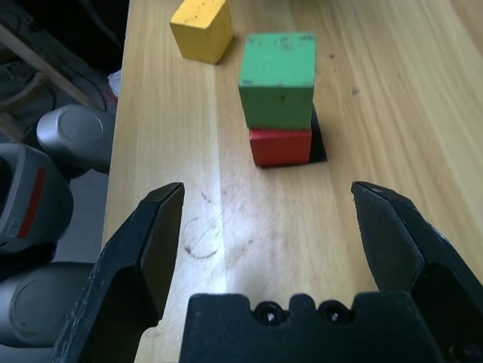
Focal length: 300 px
Prompt: Does nudging the red block at [275, 147] on its right side, as the camera sees it, move it farther or closer, relative to the matte yellow cube at [201, 28]?
Response: closer

Prompt: A speaker who always confuses left and right asks for 'the right one' of the green block at [277, 73] and the matte yellow cube at [201, 28] in this picture. Which do they actually want, the matte yellow cube at [201, 28] or the green block at [277, 73]?
Response: the matte yellow cube

Prompt: Which of the matte yellow cube at [201, 28] or the green block at [277, 73] would a ball rolled straight from the camera at constant speed take longer to hit, if aimed at each in turn?
Response: the matte yellow cube

Prompt: If the photo is trimmed a little at a time from the bottom, which of the matte yellow cube at [201, 28] or the red block at [275, 147] gets cut off first?
Response: the red block

